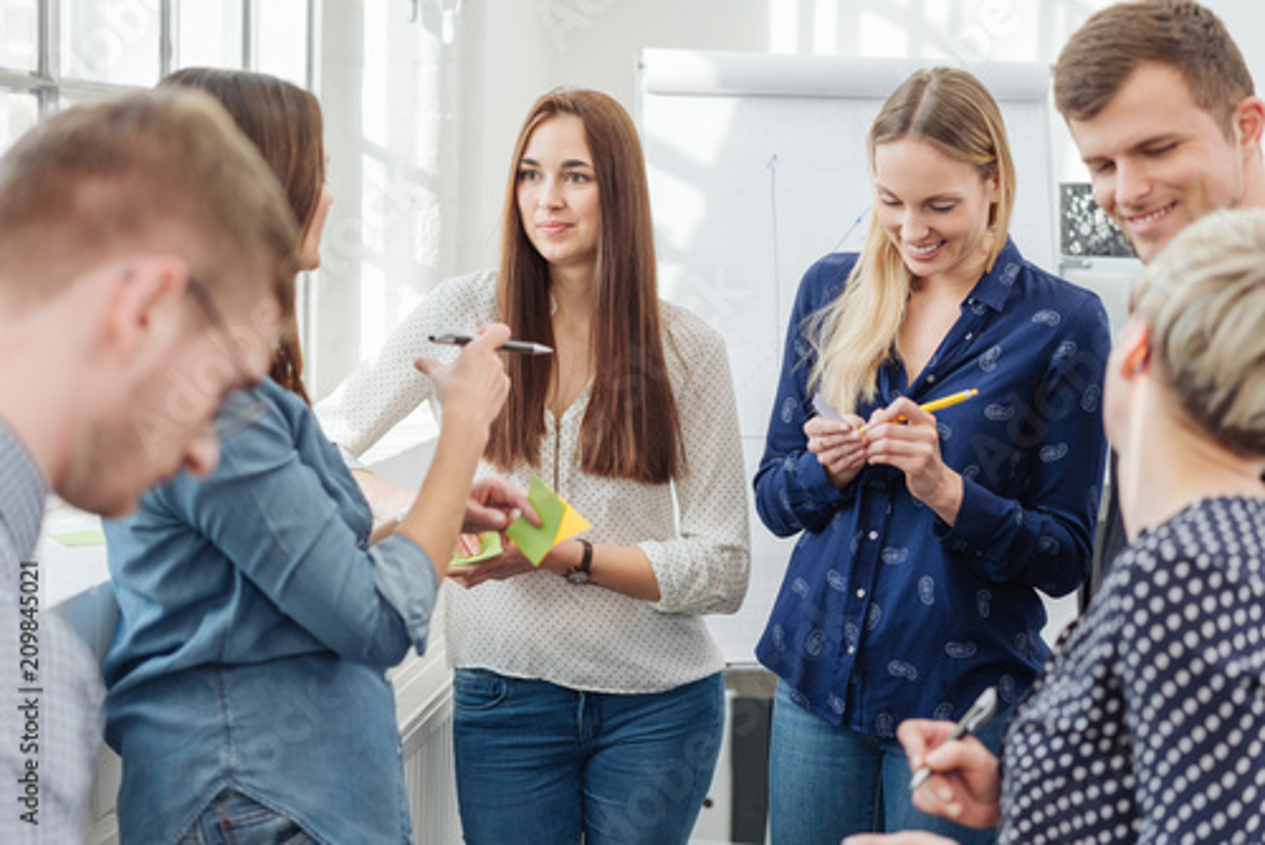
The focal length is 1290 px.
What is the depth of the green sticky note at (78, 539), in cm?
174.4
